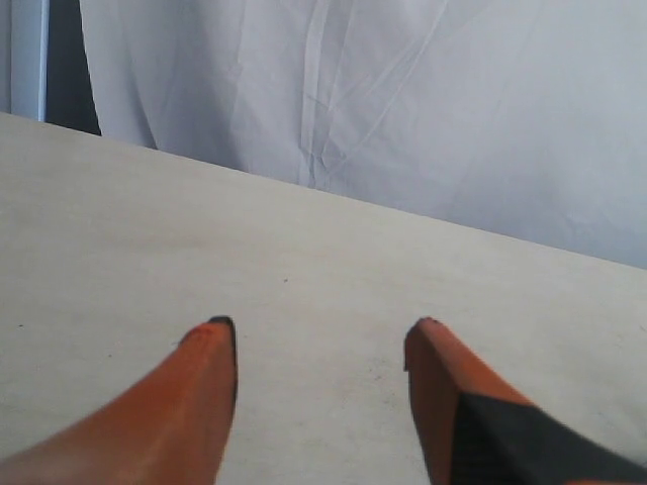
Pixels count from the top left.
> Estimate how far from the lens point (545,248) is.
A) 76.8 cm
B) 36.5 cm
A
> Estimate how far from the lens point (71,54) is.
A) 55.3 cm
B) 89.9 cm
B
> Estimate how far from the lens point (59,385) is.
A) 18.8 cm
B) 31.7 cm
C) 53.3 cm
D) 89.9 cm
B
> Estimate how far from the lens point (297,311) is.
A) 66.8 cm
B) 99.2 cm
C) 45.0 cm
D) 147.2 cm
C
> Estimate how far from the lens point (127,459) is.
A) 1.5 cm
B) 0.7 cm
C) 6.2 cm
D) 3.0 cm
C
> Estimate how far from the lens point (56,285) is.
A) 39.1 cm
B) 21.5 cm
A
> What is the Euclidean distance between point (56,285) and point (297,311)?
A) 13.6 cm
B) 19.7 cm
B
